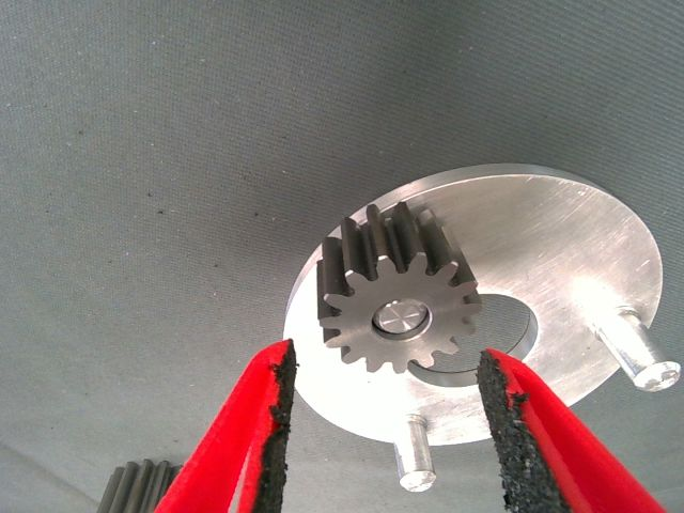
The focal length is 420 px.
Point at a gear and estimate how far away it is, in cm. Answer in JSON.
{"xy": [398, 291], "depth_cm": 9.7}
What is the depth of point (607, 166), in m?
0.12
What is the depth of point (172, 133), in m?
0.11
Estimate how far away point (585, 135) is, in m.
0.12
